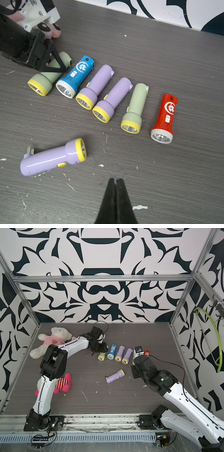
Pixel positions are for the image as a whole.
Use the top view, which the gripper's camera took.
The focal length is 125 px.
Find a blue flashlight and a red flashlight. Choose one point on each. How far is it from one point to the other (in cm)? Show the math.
Blue flashlight: pixel (75, 76), depth ≈ 30.9 cm
Red flashlight: pixel (164, 118), depth ≈ 28.7 cm
Offset across the image ≈ 23.1 cm
Depth offset = 30.9 - 28.7 = 2.2 cm
Straight-line distance = √(offset across the image² + depth offset²) = √(23.1² + 2.2²) = 23.2 cm
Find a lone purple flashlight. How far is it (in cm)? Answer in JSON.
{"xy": [52, 156], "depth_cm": 24.5}
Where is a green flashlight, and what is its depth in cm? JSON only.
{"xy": [40, 84], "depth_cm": 28.9}
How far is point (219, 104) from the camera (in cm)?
35.5
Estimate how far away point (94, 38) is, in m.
0.408
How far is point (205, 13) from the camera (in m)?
0.442
